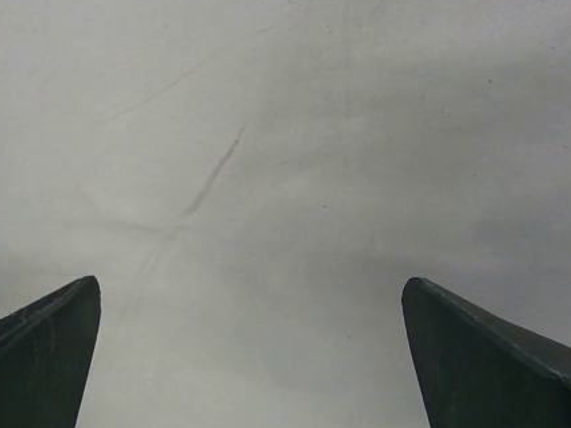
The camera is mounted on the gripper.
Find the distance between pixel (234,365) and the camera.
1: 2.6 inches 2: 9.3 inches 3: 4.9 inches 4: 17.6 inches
2
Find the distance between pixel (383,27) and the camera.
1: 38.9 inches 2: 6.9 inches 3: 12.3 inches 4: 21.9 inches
2
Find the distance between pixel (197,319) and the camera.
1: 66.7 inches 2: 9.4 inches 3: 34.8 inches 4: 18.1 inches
2
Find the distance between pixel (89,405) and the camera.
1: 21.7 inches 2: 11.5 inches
2
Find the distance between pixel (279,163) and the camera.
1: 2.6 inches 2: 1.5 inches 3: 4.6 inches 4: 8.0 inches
4
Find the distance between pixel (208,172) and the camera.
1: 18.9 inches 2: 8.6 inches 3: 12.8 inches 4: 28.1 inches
2
